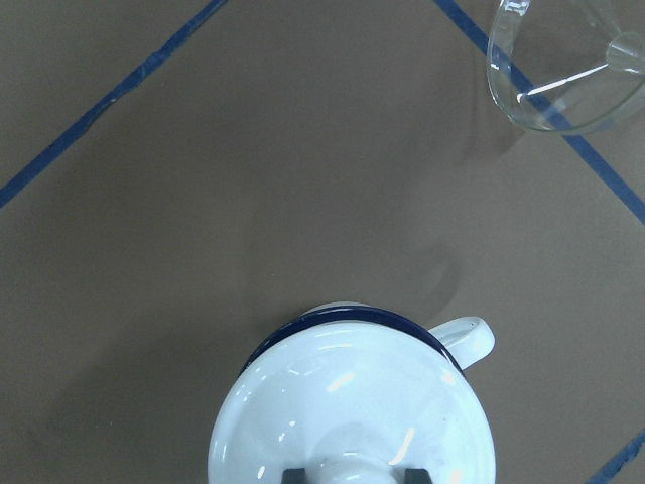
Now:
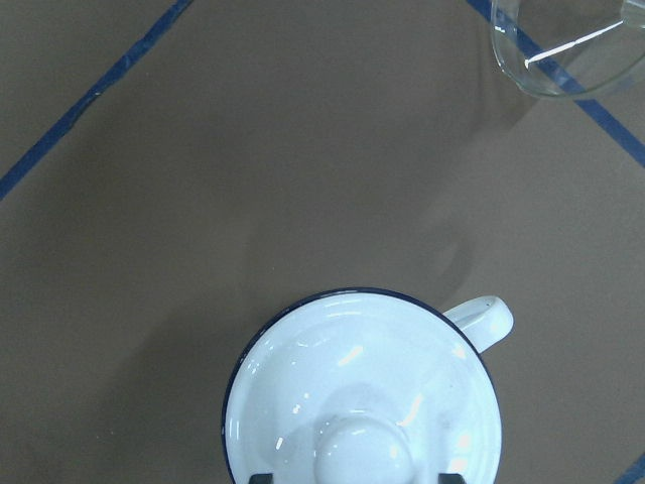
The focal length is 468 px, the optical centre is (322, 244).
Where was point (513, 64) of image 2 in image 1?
[506, 97]
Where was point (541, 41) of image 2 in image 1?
[533, 78]
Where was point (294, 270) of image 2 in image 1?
[292, 278]
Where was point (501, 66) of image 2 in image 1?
[494, 98]
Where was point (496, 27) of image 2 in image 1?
[491, 64]
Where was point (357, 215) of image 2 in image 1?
[354, 229]
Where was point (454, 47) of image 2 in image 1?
[452, 78]
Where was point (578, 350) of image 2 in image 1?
[552, 366]
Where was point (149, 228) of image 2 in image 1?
[156, 231]
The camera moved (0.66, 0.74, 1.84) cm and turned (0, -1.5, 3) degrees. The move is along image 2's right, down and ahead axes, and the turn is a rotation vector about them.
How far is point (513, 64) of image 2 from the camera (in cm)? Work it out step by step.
In image 1: (506, 97)
Lens distortion: small
Corrected for the turn = (506, 97) rotated by (0, 1.5, -3) degrees = (512, 86)
Shift in y = 86 - 64 = 22 px
Pixels from centre = 86 - 244 = -158 px
Depth = (focal length · move down - pixels from centre · move ahead) / shift = (468 · 0.74 - (-158) · 1.84) / 22 = (346.32 - (-290.72)) / 22 = 637.04 / 22 = 29.0 cm
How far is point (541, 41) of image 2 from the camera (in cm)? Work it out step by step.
In image 1: (533, 78)
Lens distortion: small
Corrected for the turn = (533, 78) rotated by (0, 1.5, -3) degrees = (539, 65)
Shift in y = 65 - 41 = 24 px
Pixels from centre = 65 - 244 = -179 px
Depth = (focal length · move down - pixels from centre · move ahead) / shift = (468 · 0.74 - (-179) · 1.84) / 24 = (346.32 - (-329.36)) / 24 = 675.68 / 24 = 28.2 cm
